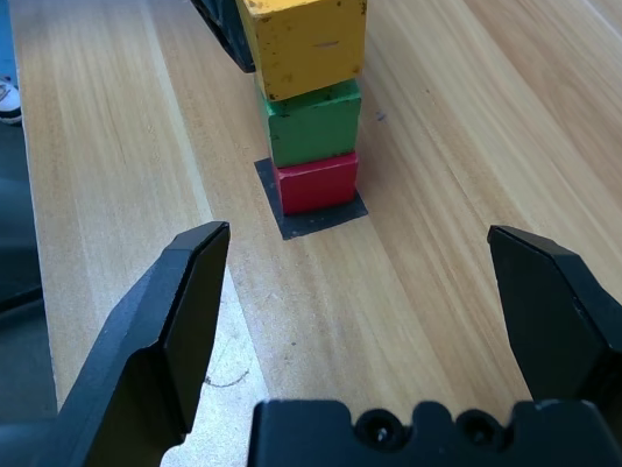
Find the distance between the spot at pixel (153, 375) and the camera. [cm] 8.3
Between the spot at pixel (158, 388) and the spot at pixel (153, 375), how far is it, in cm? 0.4
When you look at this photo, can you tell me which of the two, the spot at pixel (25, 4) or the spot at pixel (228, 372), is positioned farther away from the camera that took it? spot at pixel (25, 4)
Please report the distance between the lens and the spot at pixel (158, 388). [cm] 8.6
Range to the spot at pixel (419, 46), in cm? 31.4
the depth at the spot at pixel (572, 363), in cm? 8.8
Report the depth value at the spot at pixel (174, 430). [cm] 9.4
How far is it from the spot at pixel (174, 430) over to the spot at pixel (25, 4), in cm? 35.5
